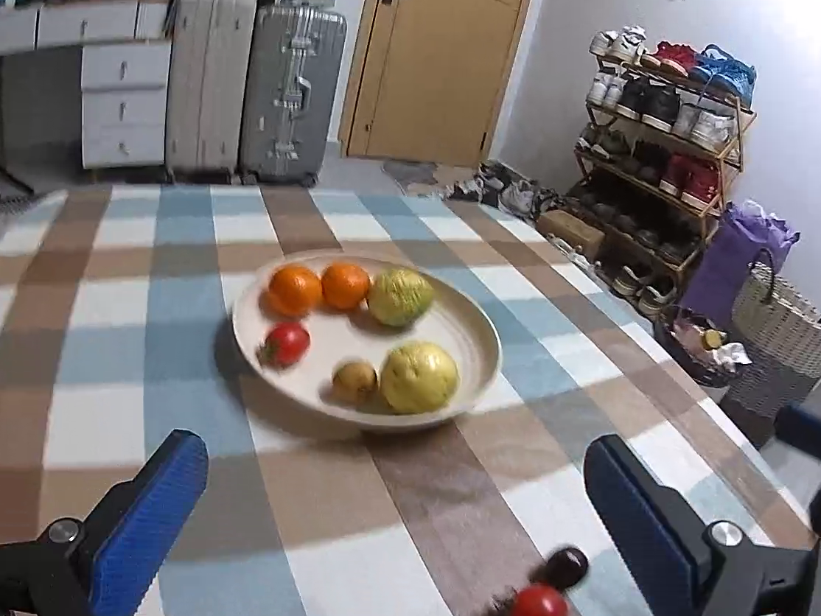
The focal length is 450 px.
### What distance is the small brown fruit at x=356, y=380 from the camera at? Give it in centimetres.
32.2

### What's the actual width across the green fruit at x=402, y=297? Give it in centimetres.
5.9

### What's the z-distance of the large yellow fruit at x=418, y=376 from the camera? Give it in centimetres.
30.6

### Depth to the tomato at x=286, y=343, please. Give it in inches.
13.3

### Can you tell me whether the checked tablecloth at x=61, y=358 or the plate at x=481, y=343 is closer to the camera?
checked tablecloth

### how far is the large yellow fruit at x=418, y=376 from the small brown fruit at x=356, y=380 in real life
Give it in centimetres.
4.7

